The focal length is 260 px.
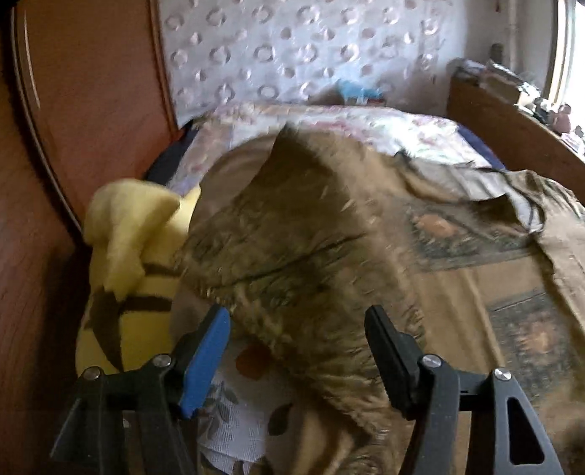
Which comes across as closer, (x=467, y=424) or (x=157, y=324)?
(x=467, y=424)

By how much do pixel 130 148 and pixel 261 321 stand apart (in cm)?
79.4

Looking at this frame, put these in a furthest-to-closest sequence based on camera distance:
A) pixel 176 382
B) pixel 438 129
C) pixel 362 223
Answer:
pixel 438 129 → pixel 362 223 → pixel 176 382

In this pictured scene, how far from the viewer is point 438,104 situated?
1804 millimetres

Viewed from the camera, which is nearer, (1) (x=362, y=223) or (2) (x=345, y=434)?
(2) (x=345, y=434)

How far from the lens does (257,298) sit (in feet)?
0.47

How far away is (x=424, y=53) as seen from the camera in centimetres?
149.1

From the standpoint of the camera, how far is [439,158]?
87.9 cm

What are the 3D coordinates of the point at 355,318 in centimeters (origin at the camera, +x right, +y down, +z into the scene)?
(3.4, 4.3, 13.2)

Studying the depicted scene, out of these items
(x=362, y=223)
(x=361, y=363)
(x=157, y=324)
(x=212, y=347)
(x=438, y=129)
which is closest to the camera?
(x=212, y=347)

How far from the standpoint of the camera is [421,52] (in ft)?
4.90

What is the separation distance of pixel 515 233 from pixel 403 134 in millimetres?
959

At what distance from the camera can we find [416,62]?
1.56 metres

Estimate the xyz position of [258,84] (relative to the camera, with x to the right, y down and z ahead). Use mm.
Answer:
(-253, -1126, 1691)

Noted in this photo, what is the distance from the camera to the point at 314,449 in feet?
0.31

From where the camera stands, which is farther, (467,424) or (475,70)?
(475,70)

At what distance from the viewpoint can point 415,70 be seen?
5.279ft

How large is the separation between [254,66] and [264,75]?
4.08 inches

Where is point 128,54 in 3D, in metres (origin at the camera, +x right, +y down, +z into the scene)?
(-0.525, -0.592, 0.558)

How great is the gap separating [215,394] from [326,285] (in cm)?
8.7

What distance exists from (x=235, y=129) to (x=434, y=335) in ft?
3.29

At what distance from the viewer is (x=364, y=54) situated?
61.51 inches

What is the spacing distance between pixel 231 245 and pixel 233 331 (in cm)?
5.4
